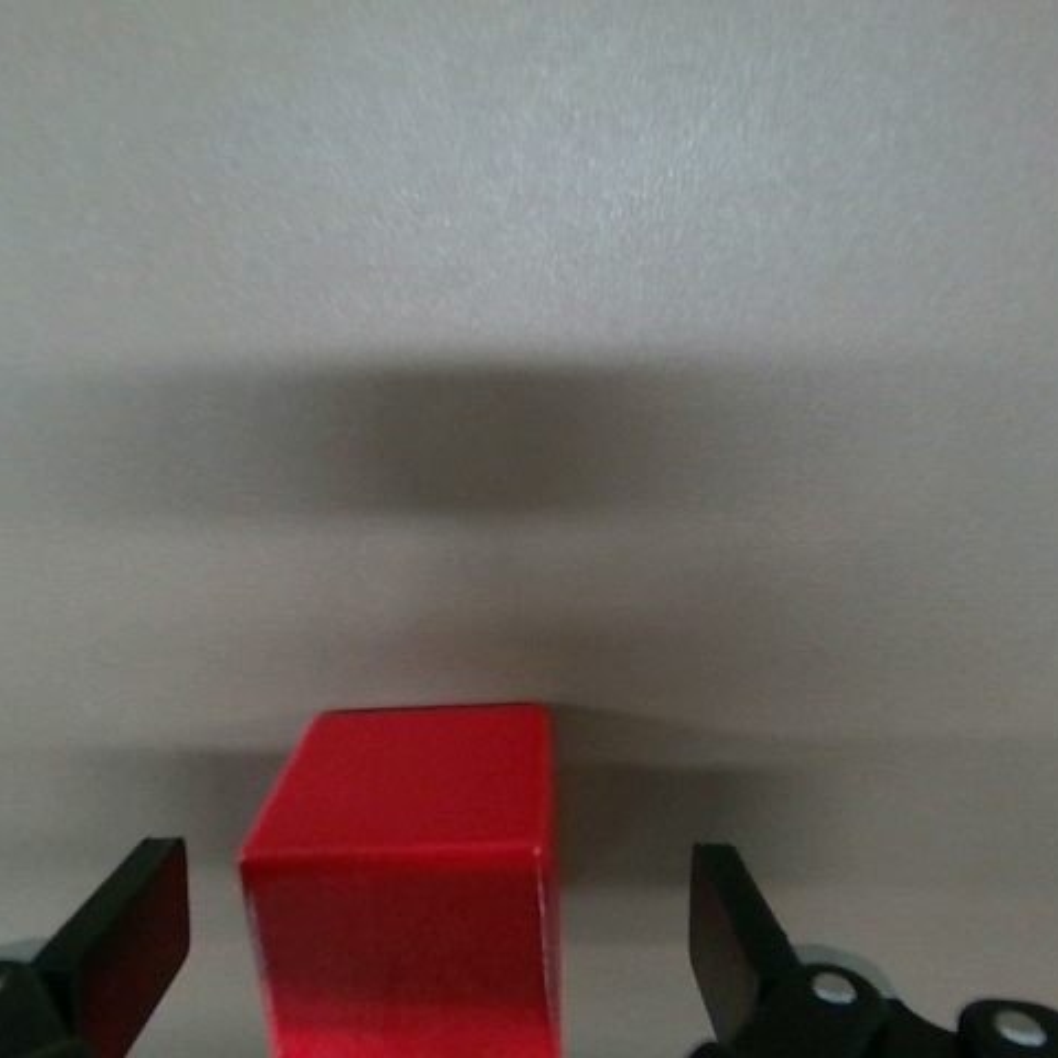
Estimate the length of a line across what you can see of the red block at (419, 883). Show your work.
Real size: about 4.8 cm
Endpoints: (246, 888), (556, 880)
Apparent size = sqrt((556 - 246)^2 + (888 - 880)^2) = 310 px
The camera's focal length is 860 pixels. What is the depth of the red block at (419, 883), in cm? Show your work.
Depth = focal length * real size / apparent size = 860 * 4.8 / 310 = 13.3 cm
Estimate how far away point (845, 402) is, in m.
0.154
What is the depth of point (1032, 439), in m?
0.153
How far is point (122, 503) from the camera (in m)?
0.165
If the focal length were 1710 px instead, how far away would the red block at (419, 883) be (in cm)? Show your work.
Depth = focal length * real size / apparent size = 1710 * 4.8 / 310 = 26.5 cm
